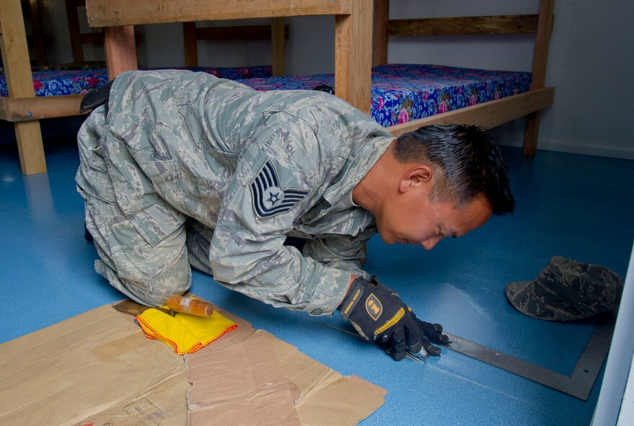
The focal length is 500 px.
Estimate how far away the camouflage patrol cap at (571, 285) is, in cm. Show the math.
Edges: (507, 283), (617, 308)
Physical size ≈ 29.4 cm
Size in pixels = sqrt((617 - 507)^2 + (308 - 283)^2) = 113 px
Distance = focal length * physical size / size in pixels = 500 * 29.4 / 113 = 130.1 cm
